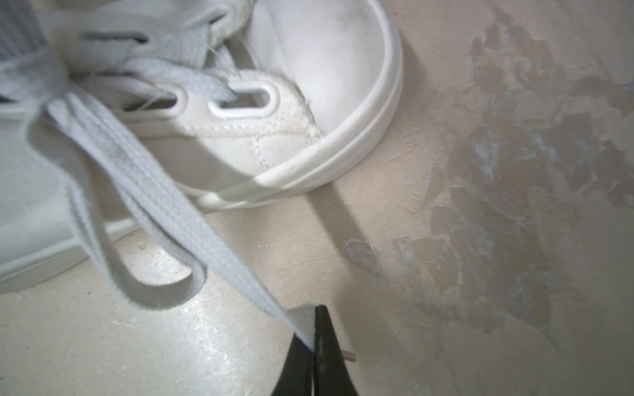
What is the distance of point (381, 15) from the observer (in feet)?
0.28

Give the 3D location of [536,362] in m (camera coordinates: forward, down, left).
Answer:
(0.118, 0.083, -0.118)

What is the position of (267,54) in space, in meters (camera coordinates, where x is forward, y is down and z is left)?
(0.083, -0.049, 0.017)

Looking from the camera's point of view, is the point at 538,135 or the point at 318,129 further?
the point at 538,135

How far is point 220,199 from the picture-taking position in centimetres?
8.2

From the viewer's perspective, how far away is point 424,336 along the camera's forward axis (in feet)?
0.39

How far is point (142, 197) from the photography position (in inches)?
2.58

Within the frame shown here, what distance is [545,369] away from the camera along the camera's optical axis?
0.12 metres

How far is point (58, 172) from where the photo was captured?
61mm

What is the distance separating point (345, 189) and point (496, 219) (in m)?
0.09

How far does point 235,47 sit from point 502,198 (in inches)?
6.00

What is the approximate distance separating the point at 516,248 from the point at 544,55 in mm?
111

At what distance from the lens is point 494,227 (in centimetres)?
12.5

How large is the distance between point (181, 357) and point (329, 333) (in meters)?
0.09

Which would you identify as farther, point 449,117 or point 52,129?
point 449,117

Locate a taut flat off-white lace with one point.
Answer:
(164,192)

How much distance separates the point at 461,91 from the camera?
132mm
